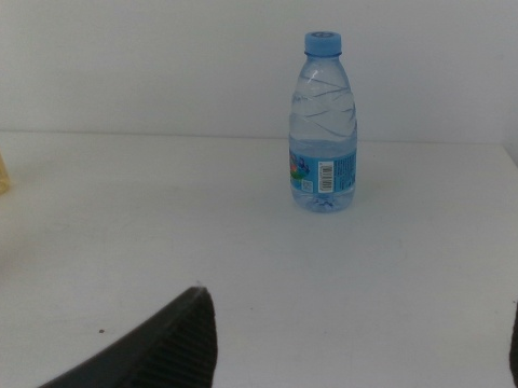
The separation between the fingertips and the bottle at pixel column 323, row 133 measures 0.34 m.
